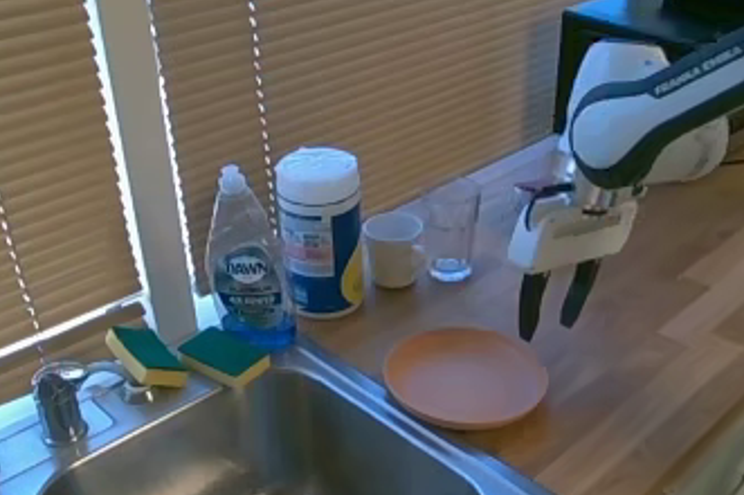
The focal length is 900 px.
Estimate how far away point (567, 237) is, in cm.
100.5
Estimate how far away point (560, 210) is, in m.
0.97
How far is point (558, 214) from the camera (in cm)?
97.2
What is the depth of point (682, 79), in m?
0.79
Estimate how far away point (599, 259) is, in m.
1.09
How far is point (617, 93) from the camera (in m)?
0.84
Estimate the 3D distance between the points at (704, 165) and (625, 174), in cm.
11.5
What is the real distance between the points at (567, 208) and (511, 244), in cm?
7.2
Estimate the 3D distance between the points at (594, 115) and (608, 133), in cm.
2.3
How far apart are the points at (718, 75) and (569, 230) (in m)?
0.28
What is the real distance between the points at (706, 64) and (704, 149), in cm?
13.2
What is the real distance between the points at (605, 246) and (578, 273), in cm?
4.8
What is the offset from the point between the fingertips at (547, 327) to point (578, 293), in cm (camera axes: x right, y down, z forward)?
4.0, -4.1, 0.8
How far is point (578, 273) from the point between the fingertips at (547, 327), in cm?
7.6
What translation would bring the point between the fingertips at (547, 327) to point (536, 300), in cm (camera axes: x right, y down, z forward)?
-2.4, -3.6, -6.5
